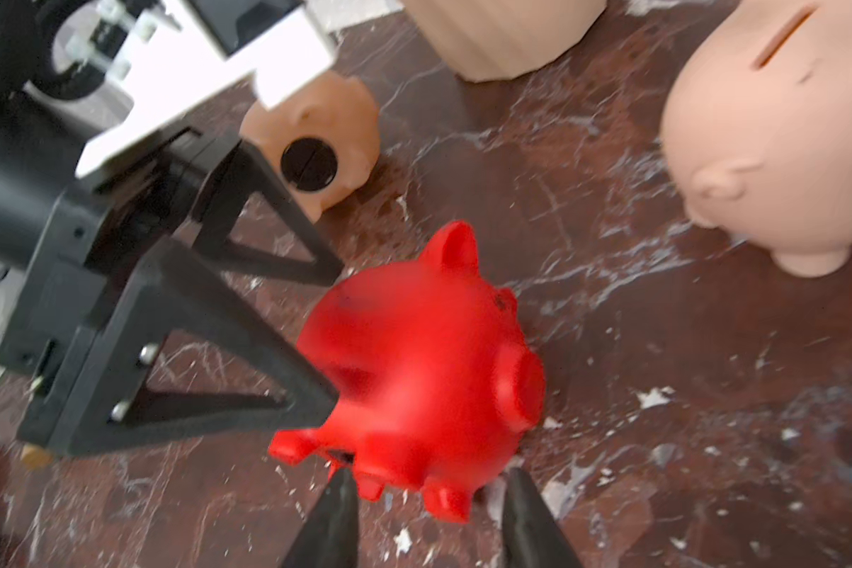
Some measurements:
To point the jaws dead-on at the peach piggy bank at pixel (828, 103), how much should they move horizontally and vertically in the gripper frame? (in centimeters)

Right by 14.2cm and up by 4.5cm

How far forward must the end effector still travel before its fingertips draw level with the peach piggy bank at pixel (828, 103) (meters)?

0.106m

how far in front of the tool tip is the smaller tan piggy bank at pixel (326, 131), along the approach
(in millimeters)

291mm

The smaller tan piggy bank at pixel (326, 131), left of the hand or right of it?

Left

